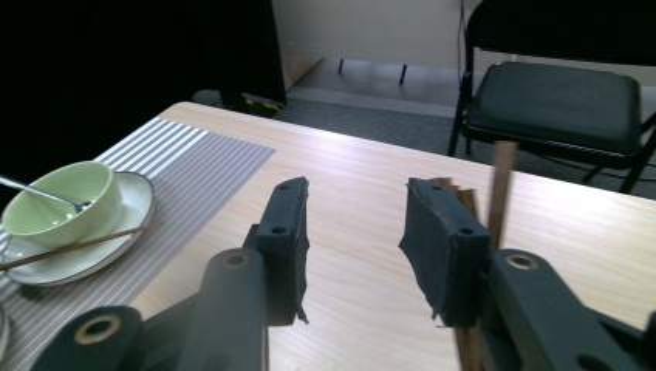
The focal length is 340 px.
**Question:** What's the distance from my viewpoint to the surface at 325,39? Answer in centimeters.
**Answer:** 168.9

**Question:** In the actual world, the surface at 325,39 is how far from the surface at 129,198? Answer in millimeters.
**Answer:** 1458

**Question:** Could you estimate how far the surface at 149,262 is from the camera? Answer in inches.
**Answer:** 15.7

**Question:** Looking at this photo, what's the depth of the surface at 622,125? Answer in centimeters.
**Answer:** 79.1

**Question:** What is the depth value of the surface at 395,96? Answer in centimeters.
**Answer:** 181.3

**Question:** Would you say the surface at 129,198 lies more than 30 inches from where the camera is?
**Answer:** No.

